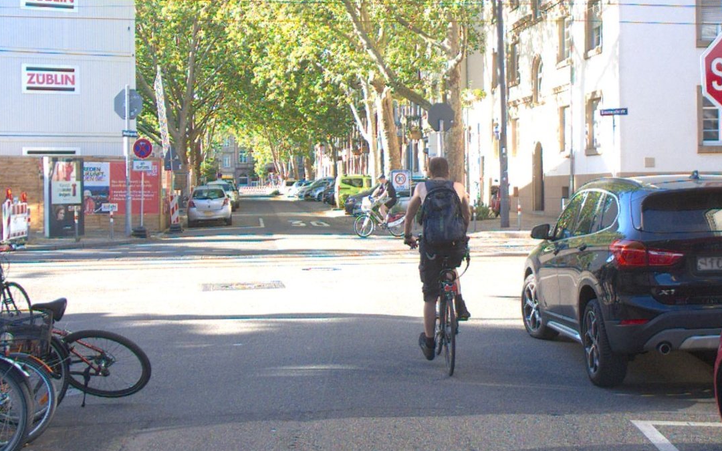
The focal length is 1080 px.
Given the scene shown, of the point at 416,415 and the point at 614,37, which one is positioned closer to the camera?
the point at 416,415

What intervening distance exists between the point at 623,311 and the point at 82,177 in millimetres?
28112

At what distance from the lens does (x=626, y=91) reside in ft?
110

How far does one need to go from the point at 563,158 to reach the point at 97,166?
55.1 feet

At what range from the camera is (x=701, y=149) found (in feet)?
111

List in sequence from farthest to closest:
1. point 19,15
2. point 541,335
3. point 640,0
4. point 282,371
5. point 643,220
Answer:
1. point 19,15
2. point 640,0
3. point 541,335
4. point 282,371
5. point 643,220

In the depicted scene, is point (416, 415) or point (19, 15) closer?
point (416, 415)

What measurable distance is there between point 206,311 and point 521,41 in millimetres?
33290

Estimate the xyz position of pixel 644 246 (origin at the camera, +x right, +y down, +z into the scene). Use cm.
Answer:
(218, 16, 823)

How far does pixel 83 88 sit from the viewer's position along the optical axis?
3910cm

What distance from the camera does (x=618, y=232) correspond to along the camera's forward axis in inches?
337

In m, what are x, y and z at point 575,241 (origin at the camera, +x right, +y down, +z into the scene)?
(1.94, 0.14, 9.70)

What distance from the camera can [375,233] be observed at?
32903mm

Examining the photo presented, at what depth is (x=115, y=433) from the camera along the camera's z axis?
23.9ft

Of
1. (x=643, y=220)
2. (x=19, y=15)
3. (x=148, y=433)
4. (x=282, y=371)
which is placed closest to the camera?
(x=148, y=433)

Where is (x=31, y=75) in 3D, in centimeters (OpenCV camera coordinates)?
(-1160, -506, 3829)

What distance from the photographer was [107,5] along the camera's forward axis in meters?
39.4

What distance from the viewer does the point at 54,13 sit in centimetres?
3855

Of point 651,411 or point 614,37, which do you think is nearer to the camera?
point 651,411

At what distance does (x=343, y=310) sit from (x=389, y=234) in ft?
68.9

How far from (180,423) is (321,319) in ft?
18.0

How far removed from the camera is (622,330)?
27.0ft

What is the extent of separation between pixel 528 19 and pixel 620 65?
11000mm
